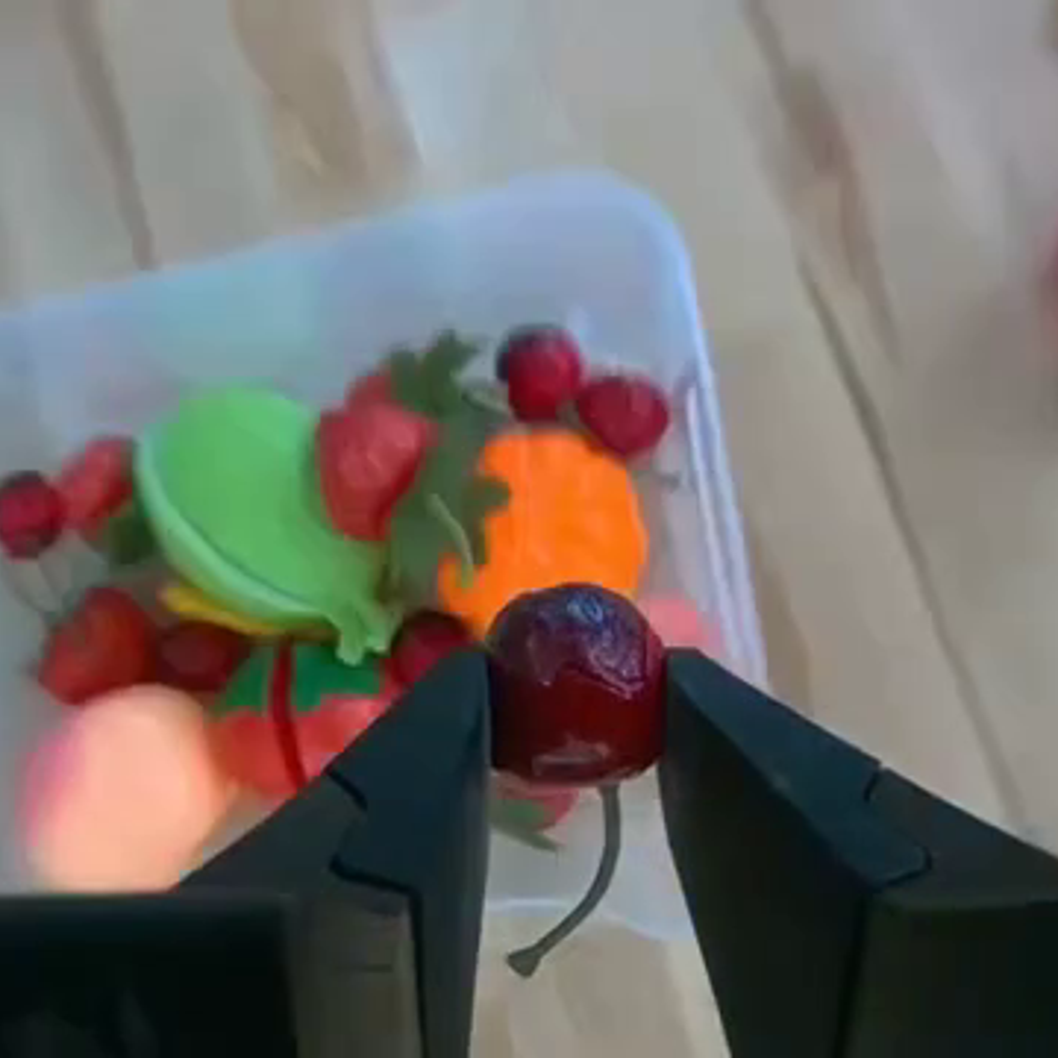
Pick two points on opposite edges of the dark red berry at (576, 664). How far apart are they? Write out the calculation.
Actual size ≈ 2.2 cm
Opposite edges: (576, 583), (576, 786)
Size in pixels = 786 − 583 = 203 px
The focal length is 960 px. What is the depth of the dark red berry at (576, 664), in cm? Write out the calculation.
Distance from the camera = focal length × actual size ÷ size in pixels = 960 × 2.2 ÷ 203 = 10.4 cm
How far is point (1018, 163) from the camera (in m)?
0.24
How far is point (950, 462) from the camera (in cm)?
23.6
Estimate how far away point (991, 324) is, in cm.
23.8
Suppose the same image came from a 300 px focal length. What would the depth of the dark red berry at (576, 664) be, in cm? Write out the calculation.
Distance from the camera = focal length × actual size ÷ size in pixels = 300 × 2.2 ÷ 203 = 3.3 cm
